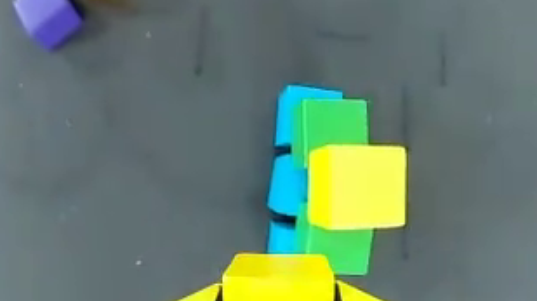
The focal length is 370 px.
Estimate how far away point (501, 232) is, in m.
0.237
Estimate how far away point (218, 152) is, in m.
0.205
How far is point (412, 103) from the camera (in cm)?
22.8
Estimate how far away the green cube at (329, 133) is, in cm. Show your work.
Real size ≈ 3.2 cm
Edge pixels: (294, 133), (367, 133)
Size in pixels = 367 − 294 = 73 px
Depth = focal length × real size / size in pixels = 370 × 3.2 / 73 = 16.2 cm
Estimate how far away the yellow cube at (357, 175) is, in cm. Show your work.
Real size ≈ 2.9 cm
Edge pixels: (357, 145), (357, 228)
Size in pixels = 228 − 145 = 83 px
Depth = focal length × real size / size in pixels = 370 × 2.9 / 83 = 12.9 cm
